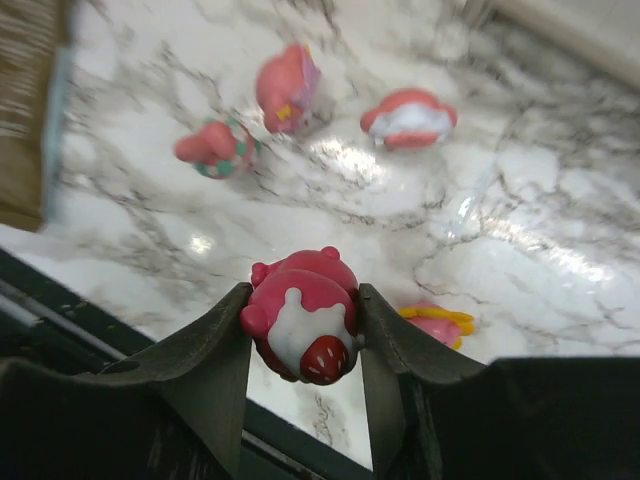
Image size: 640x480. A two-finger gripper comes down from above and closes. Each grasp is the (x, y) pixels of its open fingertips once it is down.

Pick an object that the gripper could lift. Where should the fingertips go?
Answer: [[406, 166], [408, 81]]

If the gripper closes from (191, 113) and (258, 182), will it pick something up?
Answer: Yes

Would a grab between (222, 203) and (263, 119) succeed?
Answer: No

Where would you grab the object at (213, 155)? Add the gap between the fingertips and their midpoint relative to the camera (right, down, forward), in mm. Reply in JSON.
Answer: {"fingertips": [[197, 123], [246, 177]], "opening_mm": 50, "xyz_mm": [-67, -61, 261]}

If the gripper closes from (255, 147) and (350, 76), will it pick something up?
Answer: No

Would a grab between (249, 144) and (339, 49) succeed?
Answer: No

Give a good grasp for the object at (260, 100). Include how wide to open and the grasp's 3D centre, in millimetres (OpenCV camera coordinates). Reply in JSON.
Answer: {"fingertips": [[251, 61], [335, 134]], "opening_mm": 80, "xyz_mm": [-21, -101, 273]}

